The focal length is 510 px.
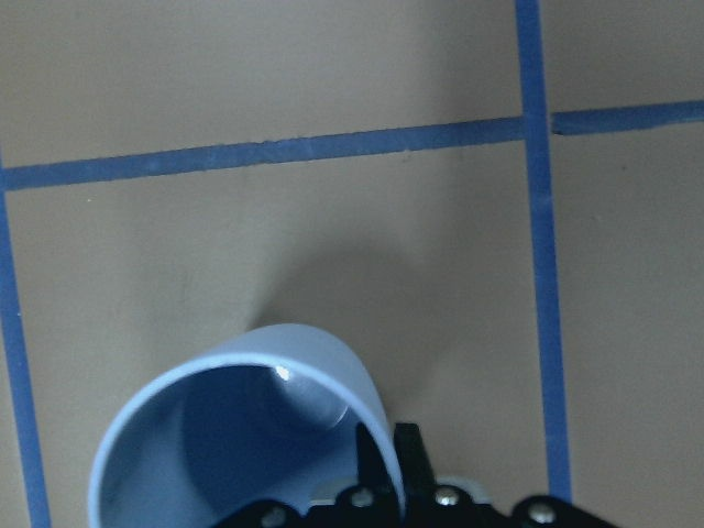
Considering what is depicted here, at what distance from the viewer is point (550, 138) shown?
21.5 cm

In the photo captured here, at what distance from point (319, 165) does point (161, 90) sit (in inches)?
2.97

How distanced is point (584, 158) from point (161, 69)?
0.184m

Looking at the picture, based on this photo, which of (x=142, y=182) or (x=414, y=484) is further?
(x=142, y=182)

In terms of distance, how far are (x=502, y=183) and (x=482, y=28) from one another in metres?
0.065

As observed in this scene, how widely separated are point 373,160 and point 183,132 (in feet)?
0.272

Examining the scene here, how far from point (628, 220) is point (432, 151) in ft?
0.290

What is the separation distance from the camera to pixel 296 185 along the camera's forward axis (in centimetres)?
21.9

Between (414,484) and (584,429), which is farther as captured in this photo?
(584,429)

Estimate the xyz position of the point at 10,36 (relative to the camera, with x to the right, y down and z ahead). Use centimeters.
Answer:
(-15.0, -9.8, 21.9)

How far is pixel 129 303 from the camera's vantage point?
225 mm

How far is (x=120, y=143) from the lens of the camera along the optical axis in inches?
8.68

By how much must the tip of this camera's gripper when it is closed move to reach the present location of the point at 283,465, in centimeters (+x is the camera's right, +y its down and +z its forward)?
(-4.2, 2.4, 4.6)

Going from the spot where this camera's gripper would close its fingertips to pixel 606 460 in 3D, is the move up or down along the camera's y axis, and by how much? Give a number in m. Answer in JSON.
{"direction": "down", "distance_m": 0.029}

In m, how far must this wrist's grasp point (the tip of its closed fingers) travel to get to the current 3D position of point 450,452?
0.076

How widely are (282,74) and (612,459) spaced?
8.71 inches

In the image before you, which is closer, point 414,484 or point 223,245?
point 414,484

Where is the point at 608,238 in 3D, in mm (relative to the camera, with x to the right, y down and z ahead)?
(108, -11, 217)

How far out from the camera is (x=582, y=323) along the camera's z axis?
22.0 centimetres

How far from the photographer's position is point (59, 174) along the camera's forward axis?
22.2 cm

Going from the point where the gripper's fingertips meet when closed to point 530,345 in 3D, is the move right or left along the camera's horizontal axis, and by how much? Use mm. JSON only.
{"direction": "right", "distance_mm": 64}

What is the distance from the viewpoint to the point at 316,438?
0.221m

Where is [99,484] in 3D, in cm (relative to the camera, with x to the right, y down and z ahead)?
(-6.9, 5.9, 13.5)

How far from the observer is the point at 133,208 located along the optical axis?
0.222 metres

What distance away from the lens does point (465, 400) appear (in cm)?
22.4
